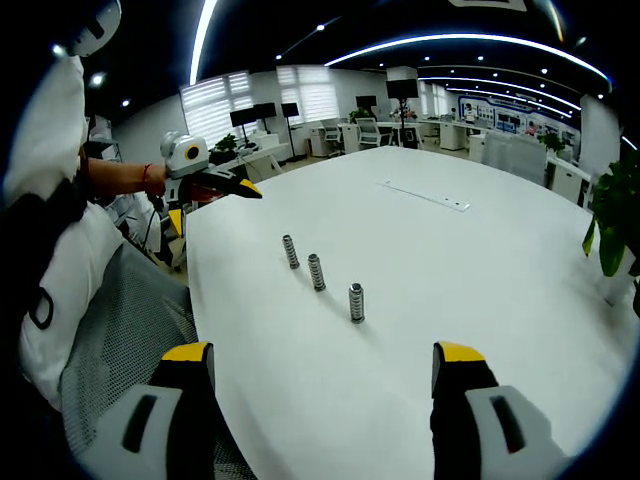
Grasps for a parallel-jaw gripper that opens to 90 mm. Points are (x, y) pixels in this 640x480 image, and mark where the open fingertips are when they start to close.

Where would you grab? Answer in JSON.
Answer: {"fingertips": [[302, 272], [332, 275]]}

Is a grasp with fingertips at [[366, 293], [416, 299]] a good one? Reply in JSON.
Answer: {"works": false, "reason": "finger_hits_object"}

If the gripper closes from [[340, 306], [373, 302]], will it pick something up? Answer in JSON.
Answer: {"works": true}

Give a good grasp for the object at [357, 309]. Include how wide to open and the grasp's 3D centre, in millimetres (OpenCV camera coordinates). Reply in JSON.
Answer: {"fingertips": [[335, 301], [379, 308]], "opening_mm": 53, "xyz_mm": [37, 65, 231]}

